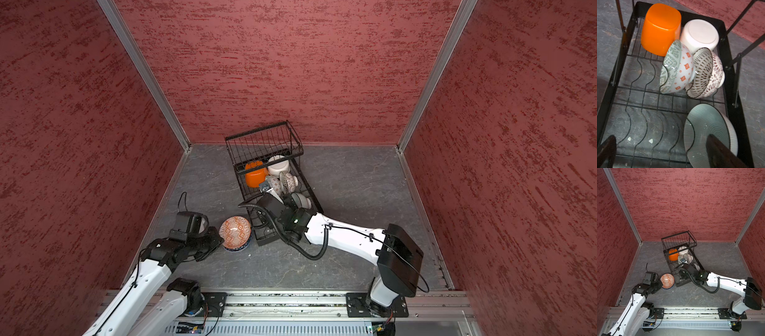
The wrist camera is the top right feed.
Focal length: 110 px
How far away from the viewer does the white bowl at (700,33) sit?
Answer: 306 millimeters
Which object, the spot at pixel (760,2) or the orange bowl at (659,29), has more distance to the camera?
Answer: The spot at pixel (760,2)
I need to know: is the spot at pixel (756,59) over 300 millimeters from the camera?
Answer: Yep
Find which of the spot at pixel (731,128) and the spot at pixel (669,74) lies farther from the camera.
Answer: The spot at pixel (669,74)
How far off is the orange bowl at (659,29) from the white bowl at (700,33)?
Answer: 117 millimeters
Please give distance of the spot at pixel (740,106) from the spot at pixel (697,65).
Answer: 132 millimeters
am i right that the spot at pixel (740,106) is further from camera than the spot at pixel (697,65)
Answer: Nope
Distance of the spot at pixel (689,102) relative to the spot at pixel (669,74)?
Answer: 90 millimeters
